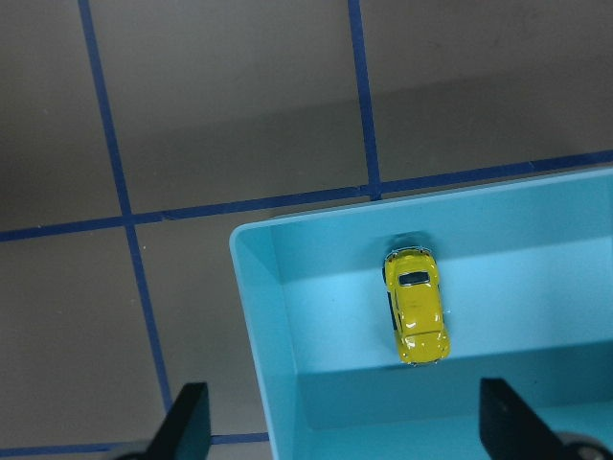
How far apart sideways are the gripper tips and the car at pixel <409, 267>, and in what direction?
Right: 7.5 centimetres.
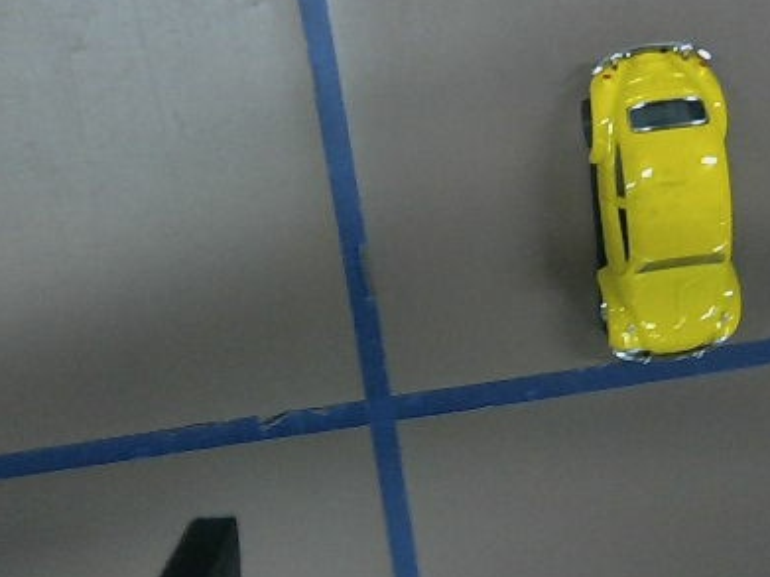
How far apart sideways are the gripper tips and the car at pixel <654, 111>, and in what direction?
Right: 5.8 centimetres.
